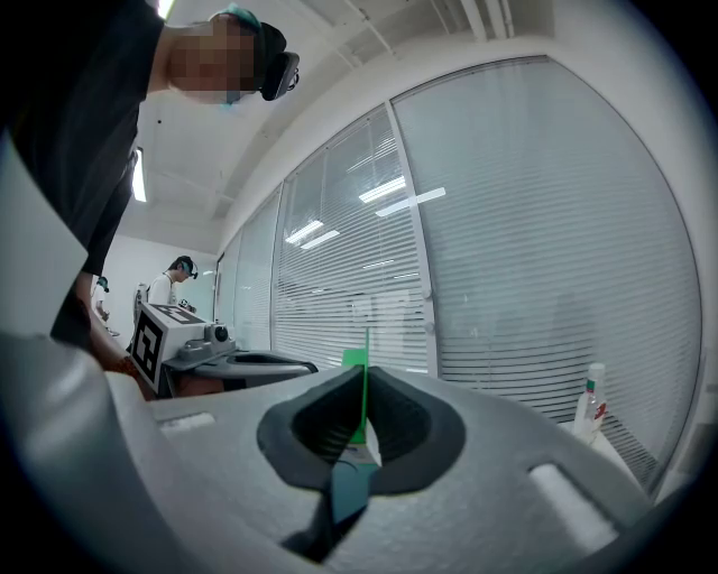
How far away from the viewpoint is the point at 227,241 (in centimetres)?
259.7

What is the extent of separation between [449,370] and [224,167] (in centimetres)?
364.1

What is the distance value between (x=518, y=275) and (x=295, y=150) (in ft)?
6.388

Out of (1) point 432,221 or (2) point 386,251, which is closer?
(1) point 432,221

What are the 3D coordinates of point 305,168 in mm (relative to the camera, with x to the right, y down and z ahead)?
(-447, -920, 1196)

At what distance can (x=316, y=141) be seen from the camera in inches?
45.02

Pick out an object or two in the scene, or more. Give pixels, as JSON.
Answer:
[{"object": "bottle", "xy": [590, 404]}, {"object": "small package", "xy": [355, 360]}]

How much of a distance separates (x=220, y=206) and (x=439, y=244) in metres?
4.296

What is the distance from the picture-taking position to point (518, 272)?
0.387 metres

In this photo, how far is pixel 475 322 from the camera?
17.74 inches

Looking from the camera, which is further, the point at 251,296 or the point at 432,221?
the point at 251,296

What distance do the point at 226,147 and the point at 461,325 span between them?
332.8 cm

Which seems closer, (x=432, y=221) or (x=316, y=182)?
(x=432, y=221)

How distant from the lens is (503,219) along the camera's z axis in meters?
0.422

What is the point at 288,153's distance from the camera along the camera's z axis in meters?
1.463

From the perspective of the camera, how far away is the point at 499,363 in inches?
15.20

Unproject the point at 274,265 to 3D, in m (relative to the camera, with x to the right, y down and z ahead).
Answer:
(-0.679, -0.130, 1.245)

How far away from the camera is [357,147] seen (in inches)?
34.12
